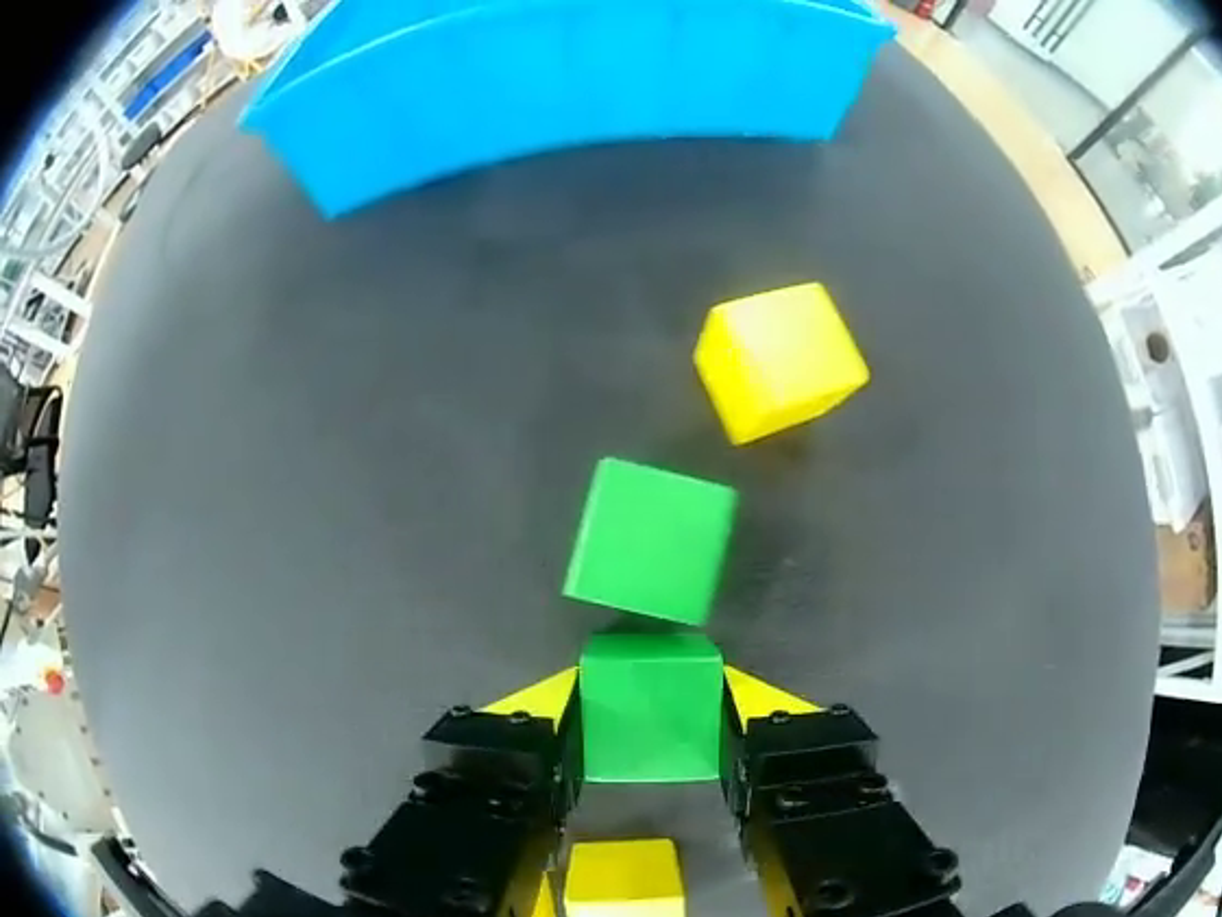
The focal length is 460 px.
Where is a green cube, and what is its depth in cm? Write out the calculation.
Position in the image: (656, 528)
Edge pixels: (581, 524), (722, 560)
Size in the image = sqrt((722 - 581)^2 + (560 - 524)^2) = 146 px
True size ≈ 2.9 cm
Depth = focal length * true size / size in the image = 460 * 2.9 / 146 = 9.1 cm
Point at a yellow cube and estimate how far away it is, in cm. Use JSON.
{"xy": [776, 353], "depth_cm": 9.7}
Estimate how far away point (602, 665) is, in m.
0.089
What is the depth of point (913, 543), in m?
0.122
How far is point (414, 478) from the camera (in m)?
0.115
